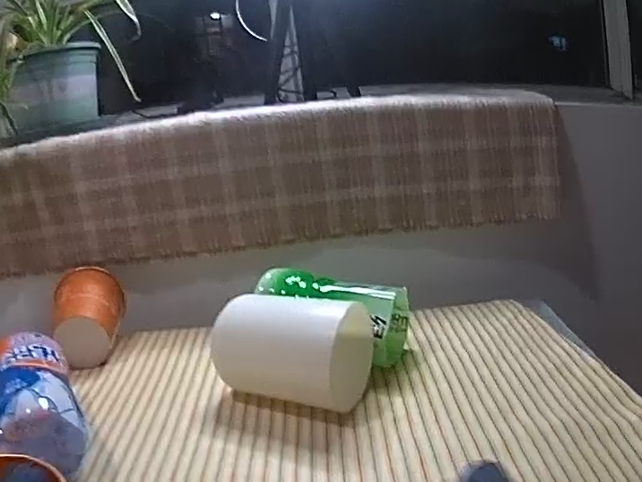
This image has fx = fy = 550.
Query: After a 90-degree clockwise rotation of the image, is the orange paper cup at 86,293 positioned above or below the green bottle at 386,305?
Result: Above.
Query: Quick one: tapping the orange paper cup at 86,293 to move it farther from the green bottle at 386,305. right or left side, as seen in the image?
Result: Right.
